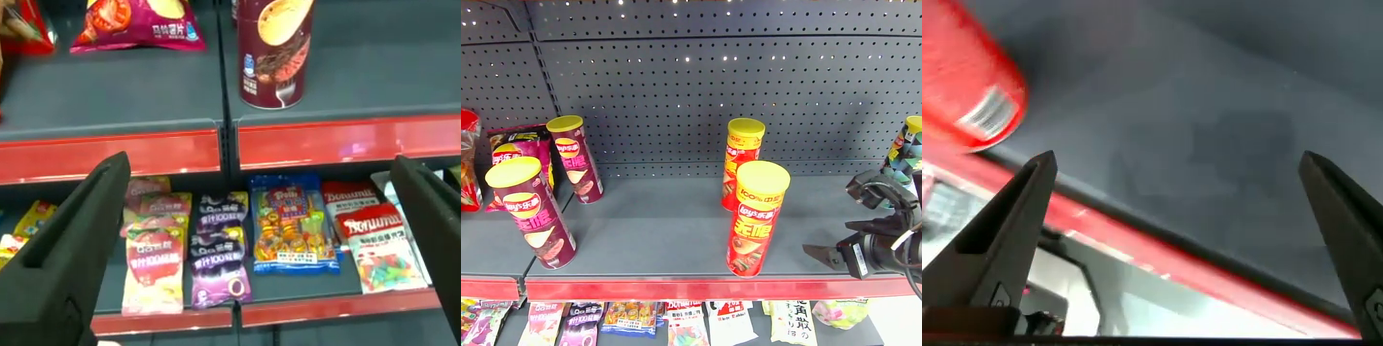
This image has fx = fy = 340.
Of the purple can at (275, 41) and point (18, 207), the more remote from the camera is point (18, 207).
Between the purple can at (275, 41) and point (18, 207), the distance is 81.1cm.
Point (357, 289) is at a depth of 61.9cm.
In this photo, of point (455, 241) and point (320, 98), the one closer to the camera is point (455, 241).
